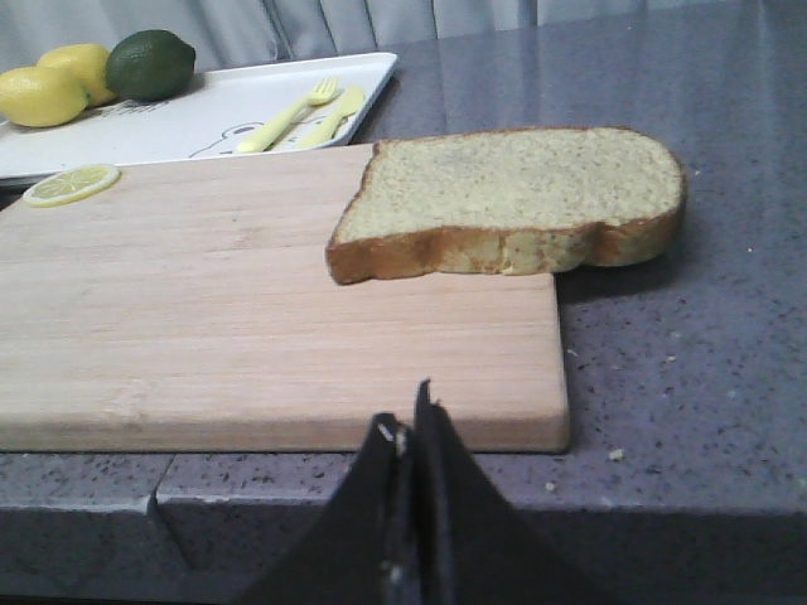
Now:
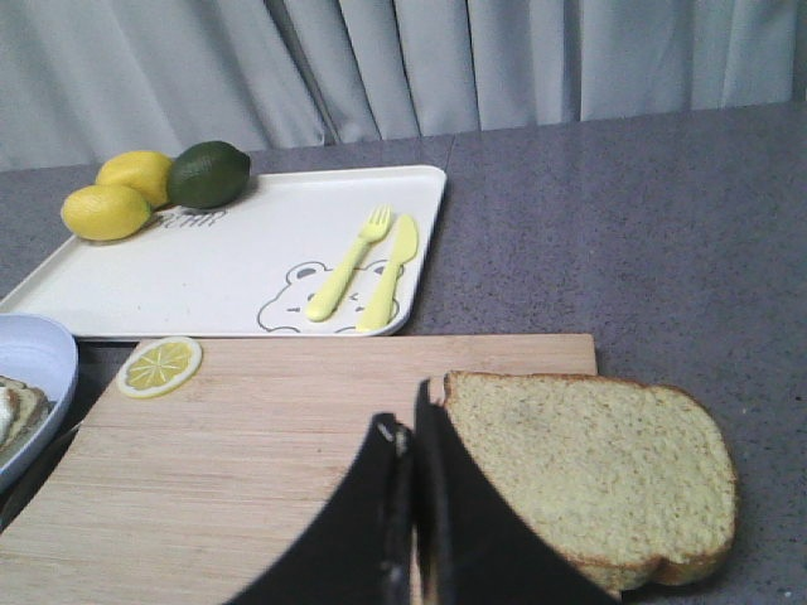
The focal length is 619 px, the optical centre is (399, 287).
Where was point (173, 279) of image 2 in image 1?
[104, 144]
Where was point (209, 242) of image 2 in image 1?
[147, 120]
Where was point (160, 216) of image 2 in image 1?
[100, 110]
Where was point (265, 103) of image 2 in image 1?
[218, 19]
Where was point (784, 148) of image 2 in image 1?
[738, 23]
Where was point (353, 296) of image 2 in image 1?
[291, 139]
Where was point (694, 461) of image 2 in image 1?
[637, 167]
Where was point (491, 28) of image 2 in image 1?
out of view
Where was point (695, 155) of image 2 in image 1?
[649, 34]
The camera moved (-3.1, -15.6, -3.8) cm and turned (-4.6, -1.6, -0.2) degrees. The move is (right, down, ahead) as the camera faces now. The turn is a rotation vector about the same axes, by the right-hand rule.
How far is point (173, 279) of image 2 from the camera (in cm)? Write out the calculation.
In image 1: (104, 144)
Lens distortion: small
With the camera's turn undone = (104, 144) rotated by (4.6, 1.6, 0.2) degrees = (119, 92)
Parallax in y = 92 − 279 = -187 px
Pixels from centre = 92 − 287 = -195 px
Depth = (focal length × move down − pixels from centre × move ahead) ÷ parallax = (619 × (-15.6) − (-195) × (-3.8)) ÷ (-187) = (-9656.4 − 741) ÷ (-187) = -10397.4 ÷ (-187) = 55.6 cm
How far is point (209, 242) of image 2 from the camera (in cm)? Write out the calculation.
In image 1: (147, 120)
Lens distortion: small
With the camera's turn undone = (147, 120) rotated by (4.6, 1.6, 0.2) degrees = (162, 67)
Parallax in y = 67 − 242 = -175 px
Pixels from centre = 67 − 287 = -220 px
Depth = (focal length × move down − pixels from centre × move ahead) ÷ parallax = (619 × (-15.6) − (-220) × (-3.8)) ÷ (-175) = (-9656.4 − 836) ÷ (-175) = -10492.4 ÷ (-175) = 60.0 cm
